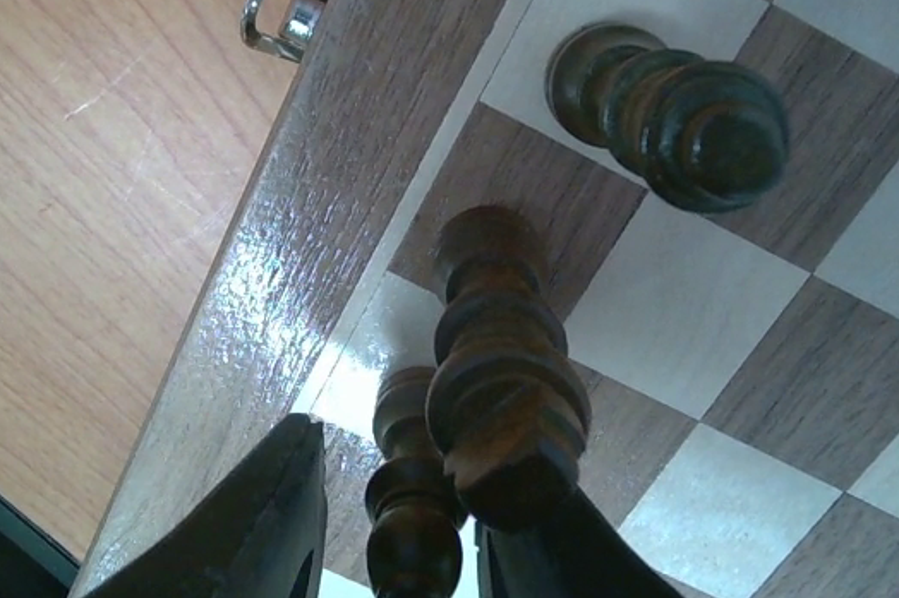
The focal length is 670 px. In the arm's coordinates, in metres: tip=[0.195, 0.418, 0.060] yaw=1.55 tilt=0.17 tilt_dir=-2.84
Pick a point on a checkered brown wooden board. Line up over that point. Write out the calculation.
Checkered brown wooden board: pixel (762, 346)
Spot straight below the gripper: (409, 454)
Offset right in the image ≈ 0.056 m
Offset up in the image ≈ 0.009 m
Image right, in the arm's axes = (cos(yaw), sin(yaw)) = (cos(1.55), sin(1.55)) = (0.021, 1.000)
Image up, in the arm's axes = (-sin(yaw), cos(yaw)) = (-1.000, 0.021)
Move = offset right × image right + offset up × image up = 0.056 × (0.021, 1.000) + 0.009 × (-1.000, 0.021) = (-0.008, 0.056) m
Goal = tip + move = (0.195, 0.418) + (-0.008, 0.056) = (0.187, 0.474) m
Length of the move = √((-0.008)² + 0.056²) = 0.057 m
Lined up before moving (within 0.02 m)? 0.057 ≥ 0.02, so no
